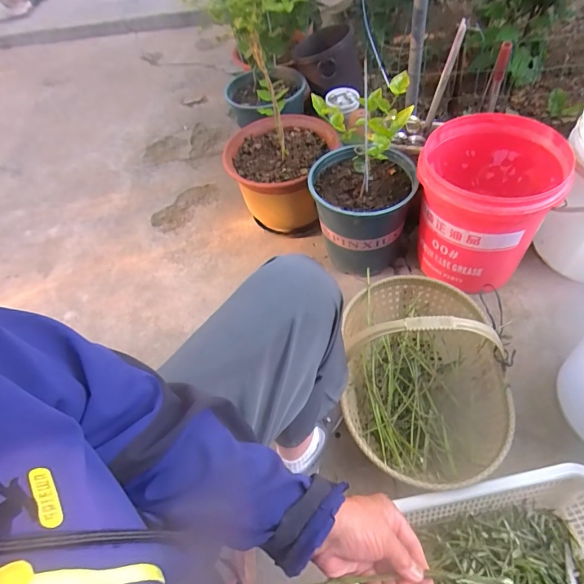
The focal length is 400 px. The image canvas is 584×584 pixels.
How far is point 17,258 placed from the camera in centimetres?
133.1

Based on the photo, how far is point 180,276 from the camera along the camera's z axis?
1149 millimetres

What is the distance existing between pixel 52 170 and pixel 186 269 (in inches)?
35.12

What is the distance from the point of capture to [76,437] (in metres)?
0.247

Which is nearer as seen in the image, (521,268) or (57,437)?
(57,437)

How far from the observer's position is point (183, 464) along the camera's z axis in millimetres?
361

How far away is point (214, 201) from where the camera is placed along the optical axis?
1.330 meters

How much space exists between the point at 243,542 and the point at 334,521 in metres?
0.085

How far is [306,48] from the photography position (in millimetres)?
1173

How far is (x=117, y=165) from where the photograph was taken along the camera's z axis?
1.517m

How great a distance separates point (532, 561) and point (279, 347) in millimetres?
568

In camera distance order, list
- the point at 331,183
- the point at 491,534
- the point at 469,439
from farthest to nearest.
the point at 331,183, the point at 469,439, the point at 491,534

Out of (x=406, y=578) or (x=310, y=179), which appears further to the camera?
(x=310, y=179)

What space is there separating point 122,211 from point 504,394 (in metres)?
1.235

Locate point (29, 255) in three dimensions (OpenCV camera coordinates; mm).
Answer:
(-839, -118, 1323)

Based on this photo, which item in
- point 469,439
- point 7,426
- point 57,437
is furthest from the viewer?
point 469,439

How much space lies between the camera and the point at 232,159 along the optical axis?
3.591ft

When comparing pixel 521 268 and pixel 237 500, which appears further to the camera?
pixel 521 268

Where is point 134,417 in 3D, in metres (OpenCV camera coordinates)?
(-0.130, 0.103, 0.344)

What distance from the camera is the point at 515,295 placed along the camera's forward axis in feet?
3.244

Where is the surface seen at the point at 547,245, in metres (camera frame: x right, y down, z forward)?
(0.644, -0.119, 0.984)

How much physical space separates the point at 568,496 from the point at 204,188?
4.132 ft

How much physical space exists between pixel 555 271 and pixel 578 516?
57.5cm
